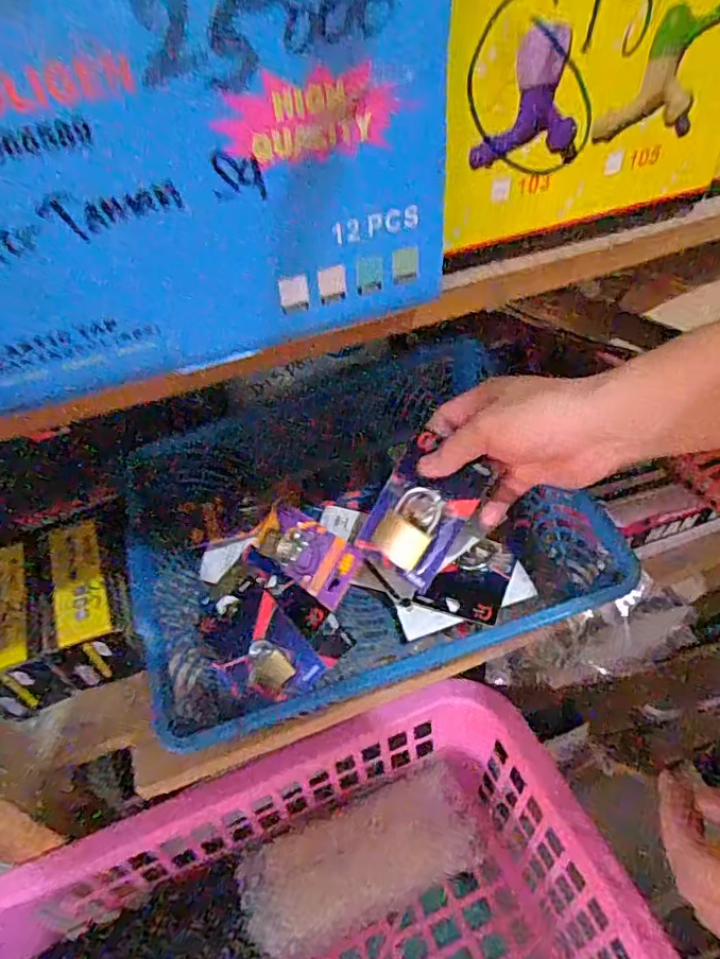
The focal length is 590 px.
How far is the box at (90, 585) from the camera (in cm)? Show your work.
Endpoints: (74, 520), (96, 685)
True size ≈ 12.2 cm
Apparent size = √((96 - 74)² + (685 - 520)²) = 166 px
Distance = focal length · true size / apparent size = 590 · 12.2 / 166 = 43.4 cm
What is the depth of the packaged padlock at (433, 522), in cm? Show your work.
Endpoints: (489, 463), (412, 590)
True size ≈ 9.4 cm
Apparent size = √((489 - 412)² + (590 - 463)²) = 149 px
Distance = focal length · true size / apparent size = 590 · 9.4 / 149 = 37.2 cm
